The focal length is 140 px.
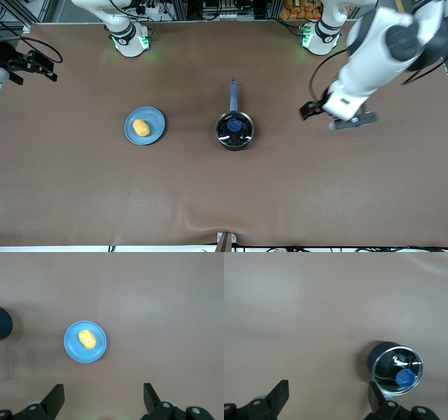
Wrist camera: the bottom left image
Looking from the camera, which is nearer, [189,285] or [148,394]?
[148,394]

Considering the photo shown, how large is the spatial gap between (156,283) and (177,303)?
136 millimetres

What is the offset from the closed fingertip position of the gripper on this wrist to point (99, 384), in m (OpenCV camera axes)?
(-0.056, 0.182, 0.517)

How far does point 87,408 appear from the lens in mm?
701

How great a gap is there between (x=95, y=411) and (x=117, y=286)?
2.085 ft

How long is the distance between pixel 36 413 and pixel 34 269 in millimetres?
689

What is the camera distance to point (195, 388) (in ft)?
2.228

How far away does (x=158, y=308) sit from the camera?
0.624 metres

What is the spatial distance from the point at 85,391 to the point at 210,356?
2.109 feet

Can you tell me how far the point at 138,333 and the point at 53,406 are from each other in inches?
21.81

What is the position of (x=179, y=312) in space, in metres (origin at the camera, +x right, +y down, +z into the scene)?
(0.311, -0.109, 0.626)

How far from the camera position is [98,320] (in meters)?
0.634

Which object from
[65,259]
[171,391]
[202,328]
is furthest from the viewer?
[171,391]

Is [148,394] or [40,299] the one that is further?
[40,299]

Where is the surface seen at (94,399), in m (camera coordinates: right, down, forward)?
(-0.093, 0.324, 0.693)

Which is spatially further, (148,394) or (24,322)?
(24,322)

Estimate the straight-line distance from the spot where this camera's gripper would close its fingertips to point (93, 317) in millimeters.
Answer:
498

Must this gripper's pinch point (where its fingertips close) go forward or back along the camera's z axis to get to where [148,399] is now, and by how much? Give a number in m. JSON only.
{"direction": "back", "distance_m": 0.037}

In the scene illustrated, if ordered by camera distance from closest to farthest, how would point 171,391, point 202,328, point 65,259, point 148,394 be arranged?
point 148,394 → point 65,259 → point 202,328 → point 171,391

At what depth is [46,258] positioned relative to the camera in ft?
1.957

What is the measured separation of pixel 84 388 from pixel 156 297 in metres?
0.565

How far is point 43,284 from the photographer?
24.12 inches

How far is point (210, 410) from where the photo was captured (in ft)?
2.281

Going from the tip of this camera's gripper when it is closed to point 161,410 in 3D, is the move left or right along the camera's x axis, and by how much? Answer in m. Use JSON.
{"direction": "right", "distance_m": 0.046}

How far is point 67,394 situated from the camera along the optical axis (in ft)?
2.263

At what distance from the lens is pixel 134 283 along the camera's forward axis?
1.999 ft

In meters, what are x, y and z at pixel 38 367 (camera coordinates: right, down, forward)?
(-0.373, 0.152, 0.670)
